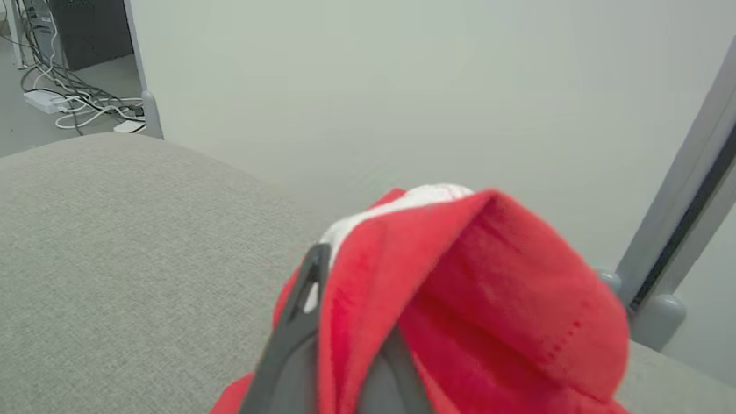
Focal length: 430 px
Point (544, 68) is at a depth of 48.3 centimetres.
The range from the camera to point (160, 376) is 21.1 centimetres.
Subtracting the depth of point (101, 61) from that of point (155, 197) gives -147.3 centimetres.
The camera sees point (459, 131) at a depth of 56.9 centimetres.
